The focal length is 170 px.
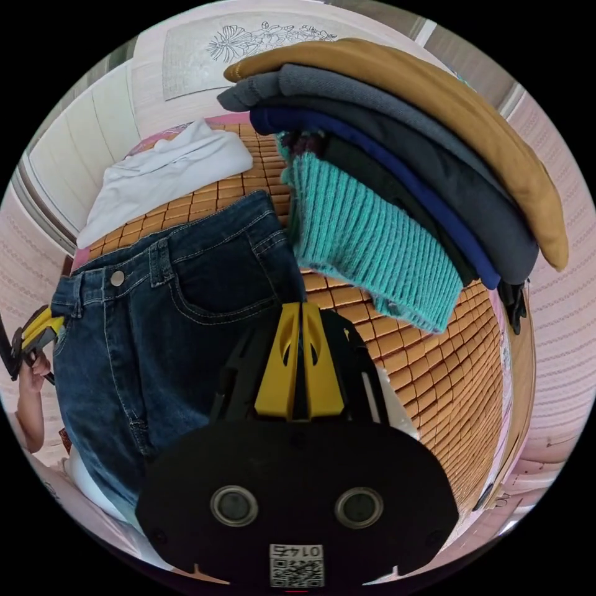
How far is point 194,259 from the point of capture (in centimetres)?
19.7

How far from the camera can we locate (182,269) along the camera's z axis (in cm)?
19.6
